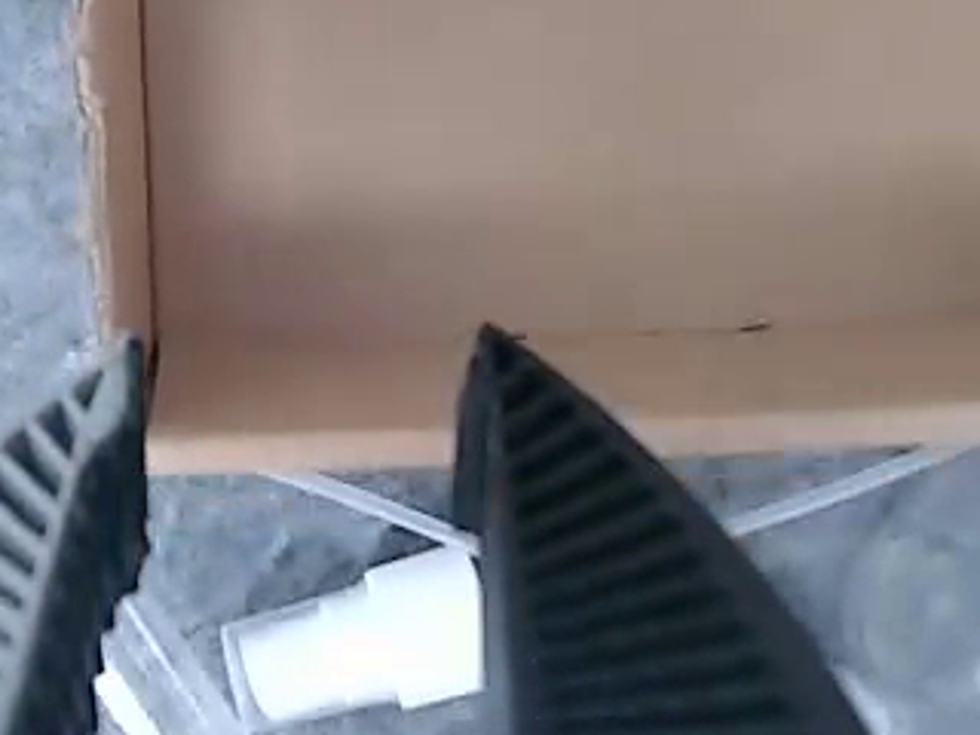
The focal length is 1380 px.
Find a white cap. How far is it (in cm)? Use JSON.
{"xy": [393, 641], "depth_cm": 21.6}
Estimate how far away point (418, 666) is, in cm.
21.7
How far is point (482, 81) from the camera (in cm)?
20.4
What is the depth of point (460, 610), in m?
0.214
